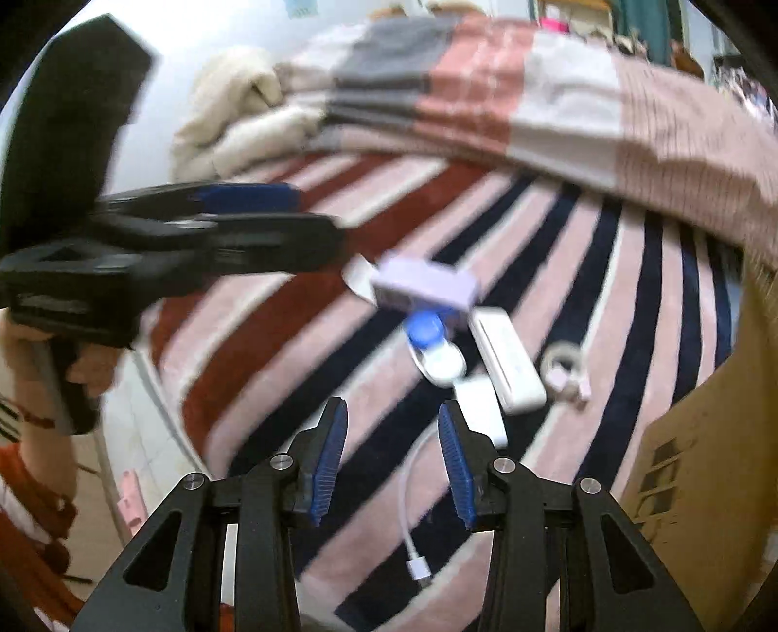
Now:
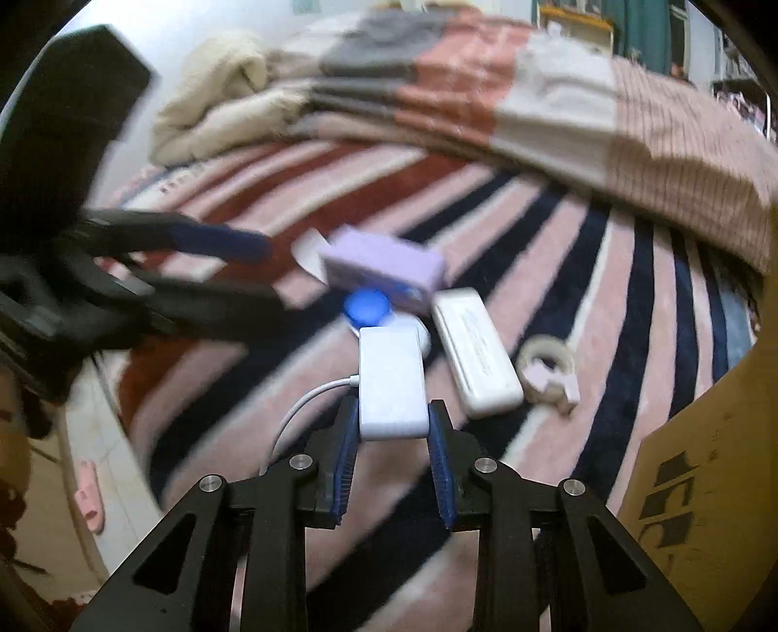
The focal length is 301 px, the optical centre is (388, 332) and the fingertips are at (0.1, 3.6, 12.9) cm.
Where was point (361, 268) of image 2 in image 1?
[408, 292]
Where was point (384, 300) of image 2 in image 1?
[438, 321]
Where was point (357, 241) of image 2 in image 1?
[401, 268]
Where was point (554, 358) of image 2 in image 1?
[570, 361]
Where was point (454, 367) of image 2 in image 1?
[491, 373]
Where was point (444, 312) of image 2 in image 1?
[480, 326]
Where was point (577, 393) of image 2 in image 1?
[589, 390]
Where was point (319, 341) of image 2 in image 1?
[380, 356]
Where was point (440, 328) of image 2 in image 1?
[478, 339]
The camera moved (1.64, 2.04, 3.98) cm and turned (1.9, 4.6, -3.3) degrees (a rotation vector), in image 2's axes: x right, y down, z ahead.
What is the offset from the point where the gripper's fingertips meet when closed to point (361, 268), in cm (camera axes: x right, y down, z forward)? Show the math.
Same point in image 1: (408, 292)
Lens distortion: small
With the camera's turn undone = (408, 292) rotated by (-1.9, -4.6, 3.3) degrees = (386, 303)
Disparity in y = 303 − 268 = 35 px
Pixels from centre = 303 − 332 = -29 px
Depth = (focal length × move down − pixels from centre × move ahead) / disparity = (301 × 2.04 − (-29) × 3.98) / 35 = (614.04 − (-115.42)) / 35 = 729.46 / 35 = 20.8 cm
Right of the camera ≈ -2.0 cm
Down from the camera ≈ -4.5 cm
Offset = (right, down, depth) − fingertips = (-2.0, -4.5, 20.8) − (0.1, 3.6, 12.9) = (-2.1, -8.1, 7.9) cm
Between the fingers? no
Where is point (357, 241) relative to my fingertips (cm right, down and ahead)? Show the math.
Same point in image 1: (401, 268)
Lens distortion: small
With the camera's turn undone = (401, 268) rotated by (-1.9, -4.6, 3.3) degrees = (380, 279)
Disparity in y = 279 − 241 = 38 px
Pixels from centre = 279 − 332 = -53 px
Depth = (focal length × move down − pixels from centre × move ahead) / disparity = (301 × 2.04 − (-53) × 3.98) / 38 = (614.04 − (-210.94)) / 38 = 824.98 / 38 = 21.7 cm
Right of the camera ≈ -2.4 cm
Down from the camera ≈ -6.8 cm
Offset = (right, down, depth) − fingertips = (-2.4, -6.8, 21.7) − (0.1, 3.6, 12.9) = (-2.5, -10.4, 8.8) cm
Between the fingers? no
